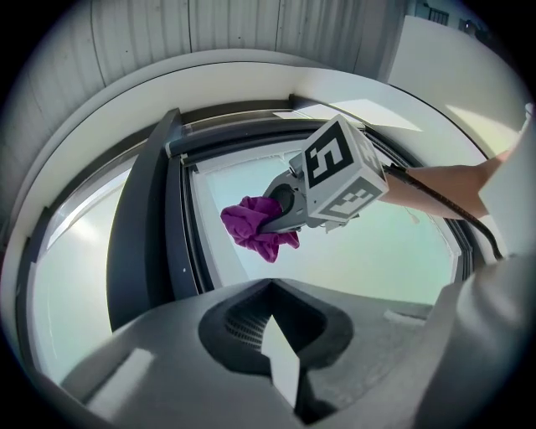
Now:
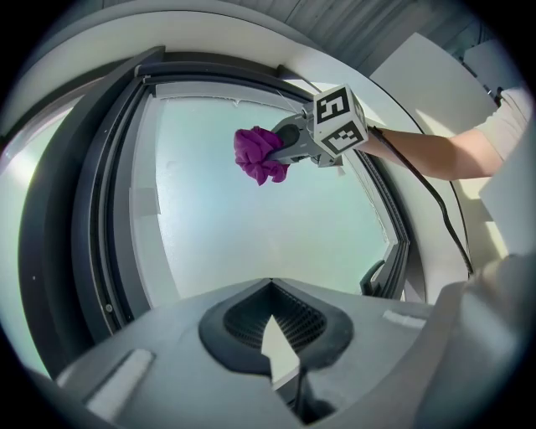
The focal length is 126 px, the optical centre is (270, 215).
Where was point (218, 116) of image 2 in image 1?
hidden
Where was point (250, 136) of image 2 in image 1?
moved
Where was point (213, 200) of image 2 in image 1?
hidden
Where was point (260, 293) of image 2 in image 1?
on the gripper
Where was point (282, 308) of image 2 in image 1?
on the gripper
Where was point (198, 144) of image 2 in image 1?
hidden
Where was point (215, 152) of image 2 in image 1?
hidden
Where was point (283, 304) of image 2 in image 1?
on the gripper
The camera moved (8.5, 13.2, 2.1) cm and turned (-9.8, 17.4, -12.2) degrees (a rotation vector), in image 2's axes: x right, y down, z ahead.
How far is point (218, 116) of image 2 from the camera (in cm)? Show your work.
Match in image 1: hidden, so can't triangulate
Depth by eye ≈ 27.8 cm
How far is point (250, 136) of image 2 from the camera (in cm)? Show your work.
Match in image 1: it moved, so can't triangulate
Depth by eye ≈ 20.5 cm
